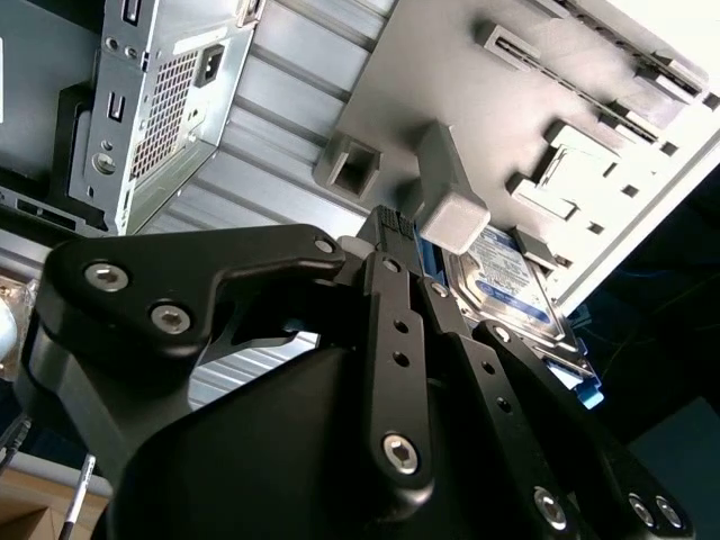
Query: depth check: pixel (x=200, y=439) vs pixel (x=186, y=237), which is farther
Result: Pixel (x=186, y=237)
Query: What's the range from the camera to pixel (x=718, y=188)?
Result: 1145 mm
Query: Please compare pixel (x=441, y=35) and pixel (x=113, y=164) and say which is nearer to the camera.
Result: Pixel (x=113, y=164)
